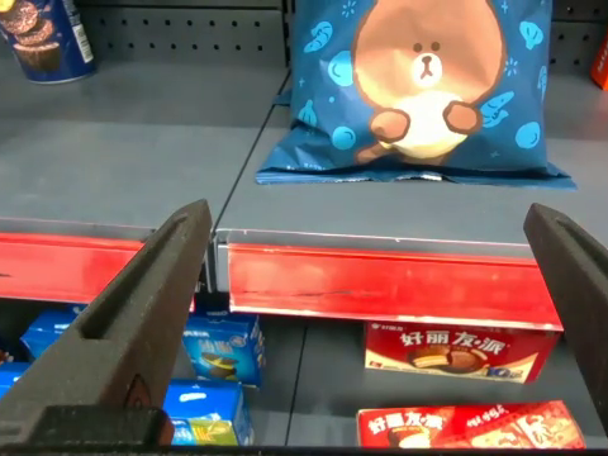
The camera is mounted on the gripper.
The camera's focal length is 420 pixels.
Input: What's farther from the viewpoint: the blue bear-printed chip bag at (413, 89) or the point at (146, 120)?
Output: the point at (146, 120)
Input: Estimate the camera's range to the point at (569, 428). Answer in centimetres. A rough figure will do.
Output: about 42 centimetres
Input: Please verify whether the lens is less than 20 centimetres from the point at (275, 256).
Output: no
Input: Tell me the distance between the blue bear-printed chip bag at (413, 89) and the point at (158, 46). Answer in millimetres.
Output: about 370 millimetres
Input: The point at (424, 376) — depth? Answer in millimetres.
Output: about 584 millimetres
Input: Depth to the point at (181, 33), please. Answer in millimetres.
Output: about 478 millimetres
